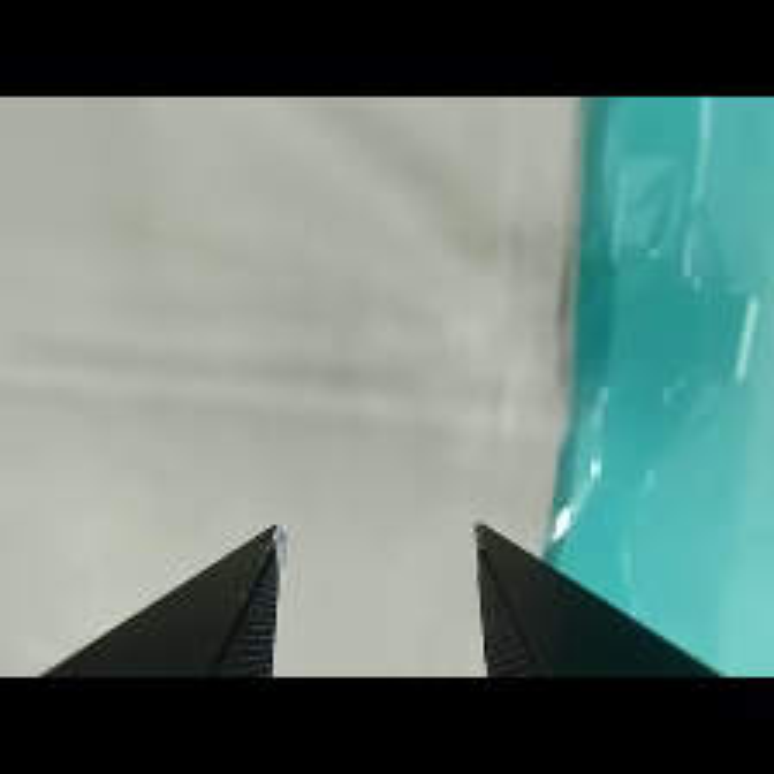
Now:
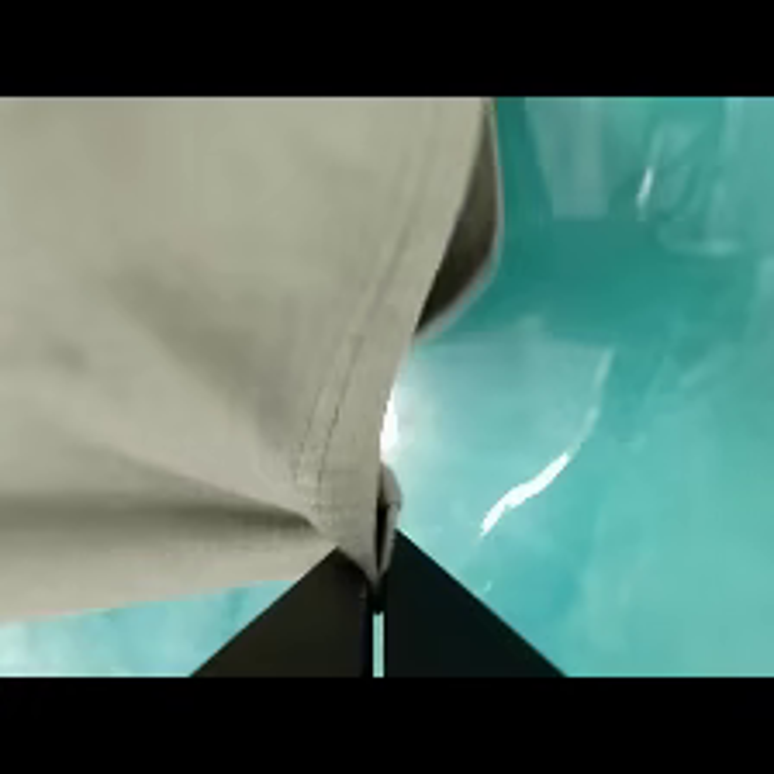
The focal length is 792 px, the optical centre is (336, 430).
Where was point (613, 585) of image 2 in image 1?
out of view
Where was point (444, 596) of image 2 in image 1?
on the gripper
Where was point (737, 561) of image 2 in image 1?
out of view
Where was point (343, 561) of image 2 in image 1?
on the gripper
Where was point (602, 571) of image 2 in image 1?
out of view
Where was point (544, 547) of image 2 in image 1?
out of view
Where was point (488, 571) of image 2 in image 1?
out of view
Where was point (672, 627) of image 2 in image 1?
out of view
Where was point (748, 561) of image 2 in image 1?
out of view
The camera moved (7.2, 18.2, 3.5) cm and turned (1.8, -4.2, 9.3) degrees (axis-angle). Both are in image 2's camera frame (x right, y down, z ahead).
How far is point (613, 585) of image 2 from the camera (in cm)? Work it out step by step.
Same point in image 1: out of view, so can't triangulate
Estimated depth ≈ 27.9 cm
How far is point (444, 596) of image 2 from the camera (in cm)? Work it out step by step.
Same point in image 1: it moves with the camera, so can't triangulate
Estimated depth ≈ 12.8 cm
